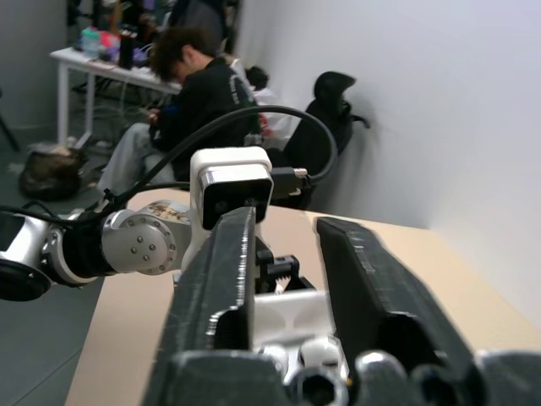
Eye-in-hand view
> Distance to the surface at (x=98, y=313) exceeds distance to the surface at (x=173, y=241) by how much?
121mm
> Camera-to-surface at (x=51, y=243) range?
301mm
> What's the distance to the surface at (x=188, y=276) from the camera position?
65mm
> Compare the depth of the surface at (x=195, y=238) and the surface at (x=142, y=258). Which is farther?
the surface at (x=142, y=258)
